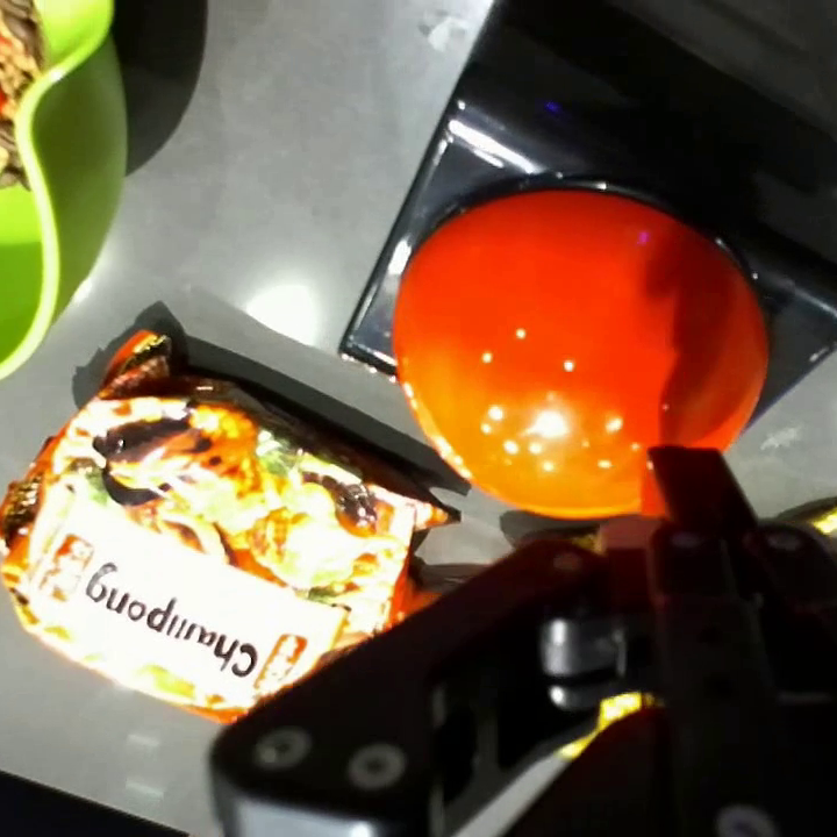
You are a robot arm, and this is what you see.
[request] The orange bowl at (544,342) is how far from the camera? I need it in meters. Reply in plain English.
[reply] The photo places the orange bowl at (544,342) at a depth of 0.174 m.
